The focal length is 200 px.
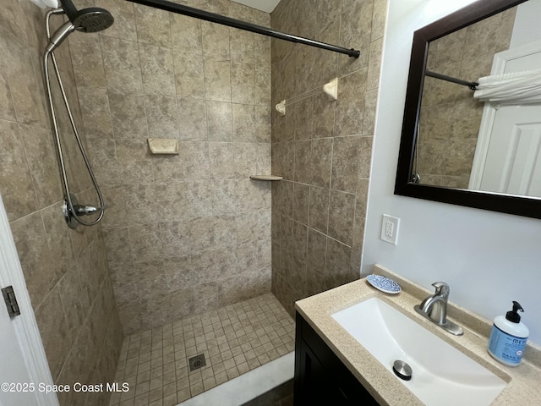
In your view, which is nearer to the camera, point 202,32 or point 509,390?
point 509,390

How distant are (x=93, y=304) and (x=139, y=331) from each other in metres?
0.81

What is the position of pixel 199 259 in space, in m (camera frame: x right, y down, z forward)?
(-0.66, 0.52, 1.87)

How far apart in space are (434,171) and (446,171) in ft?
0.12

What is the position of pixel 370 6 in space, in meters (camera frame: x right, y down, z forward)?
(0.46, -0.90, 0.92)

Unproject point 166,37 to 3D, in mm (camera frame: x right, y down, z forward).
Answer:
(-756, -1196, 1458)

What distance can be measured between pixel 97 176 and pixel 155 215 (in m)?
0.47

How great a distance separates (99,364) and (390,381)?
1531 mm

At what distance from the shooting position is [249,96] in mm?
1790

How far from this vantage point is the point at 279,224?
1.95 m

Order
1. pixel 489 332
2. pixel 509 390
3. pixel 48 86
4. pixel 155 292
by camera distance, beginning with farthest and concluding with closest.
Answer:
pixel 155 292 > pixel 48 86 > pixel 489 332 > pixel 509 390

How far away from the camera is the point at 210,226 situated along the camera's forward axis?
1.86m

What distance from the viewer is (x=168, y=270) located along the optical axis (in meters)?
1.77

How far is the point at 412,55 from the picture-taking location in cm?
79

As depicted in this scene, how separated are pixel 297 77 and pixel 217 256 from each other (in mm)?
1671

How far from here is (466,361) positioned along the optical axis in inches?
25.0

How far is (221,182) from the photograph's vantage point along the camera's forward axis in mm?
1818

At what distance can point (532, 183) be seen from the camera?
554 mm

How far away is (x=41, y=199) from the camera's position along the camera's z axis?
0.80 metres

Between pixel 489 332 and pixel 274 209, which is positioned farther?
pixel 274 209

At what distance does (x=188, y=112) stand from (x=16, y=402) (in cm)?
165

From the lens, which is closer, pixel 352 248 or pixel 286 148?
pixel 352 248

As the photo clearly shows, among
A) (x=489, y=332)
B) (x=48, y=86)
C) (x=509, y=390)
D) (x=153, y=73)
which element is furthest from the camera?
(x=153, y=73)
